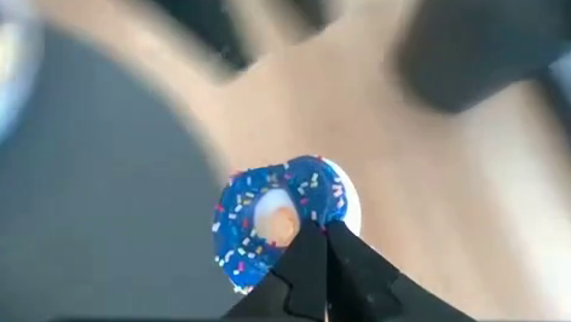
Q: When you look at this picture and think about how far things are from the camera, which would you say is nearer, the small blue-iced donut at pixel (x=276, y=222) or the surface at (x=507, y=150)?
A: The small blue-iced donut at pixel (x=276, y=222)
Q: Has the surface at (x=28, y=184) got more than 10 cm of space between it and the camera? Return a boolean.
A: True
Q: Estimate the distance from the camera to the surface at (x=107, y=288). Give it in cm.
A: About 19.2 cm
Q: Quick one: depth of the surface at (x=295, y=263)? Give it in cm.
A: About 7.8 cm
Q: Does the gap between the lens and the surface at (x=154, y=303) exceed 50 cm? Return a boolean.
A: False
